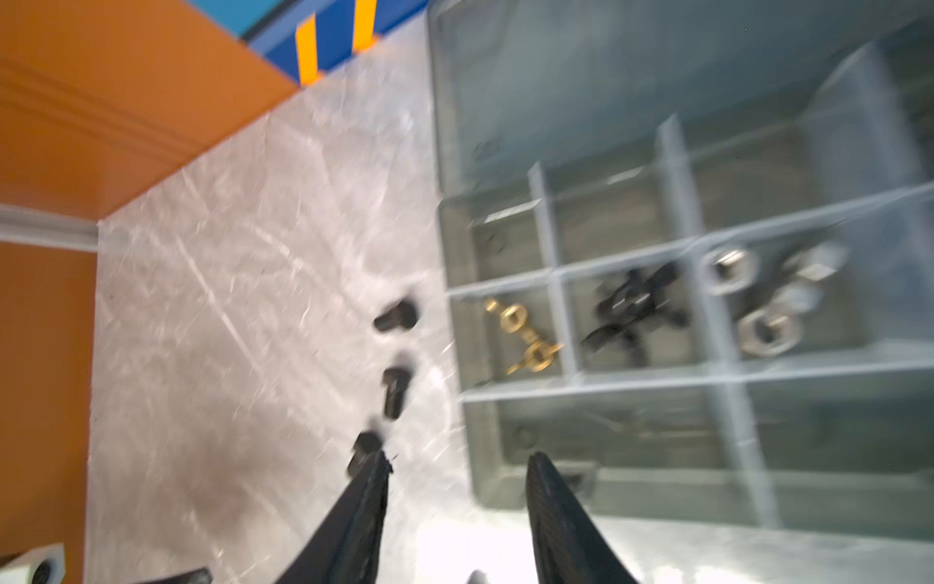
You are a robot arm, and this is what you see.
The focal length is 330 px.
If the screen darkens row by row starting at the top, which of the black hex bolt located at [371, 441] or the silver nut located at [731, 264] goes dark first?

the silver nut

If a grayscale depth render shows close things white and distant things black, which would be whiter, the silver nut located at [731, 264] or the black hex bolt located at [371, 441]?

the silver nut

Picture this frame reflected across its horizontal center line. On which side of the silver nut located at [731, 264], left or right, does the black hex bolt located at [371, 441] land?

left

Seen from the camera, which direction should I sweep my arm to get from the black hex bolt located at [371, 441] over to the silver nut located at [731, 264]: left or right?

right

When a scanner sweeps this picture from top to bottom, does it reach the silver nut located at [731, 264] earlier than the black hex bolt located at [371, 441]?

yes

